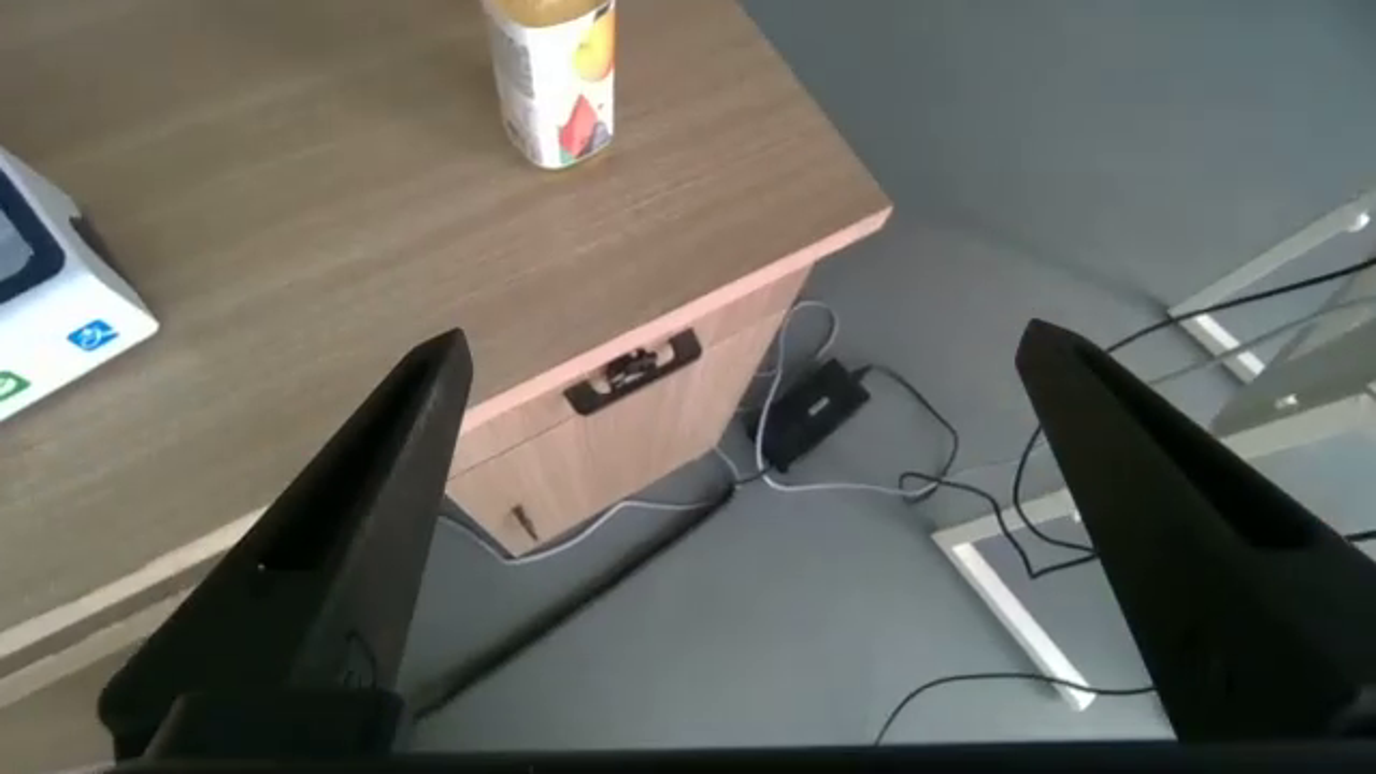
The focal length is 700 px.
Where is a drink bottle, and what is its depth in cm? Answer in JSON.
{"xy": [555, 74], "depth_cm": 36.6}
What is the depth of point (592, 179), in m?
0.46
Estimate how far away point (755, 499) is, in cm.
115.3
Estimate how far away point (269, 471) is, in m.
0.37
